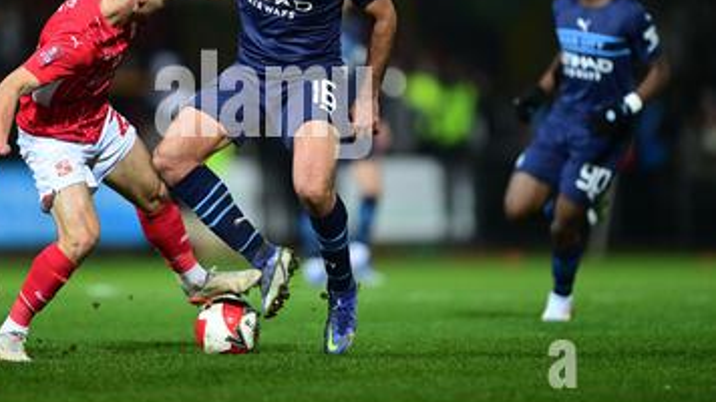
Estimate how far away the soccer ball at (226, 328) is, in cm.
1848.4
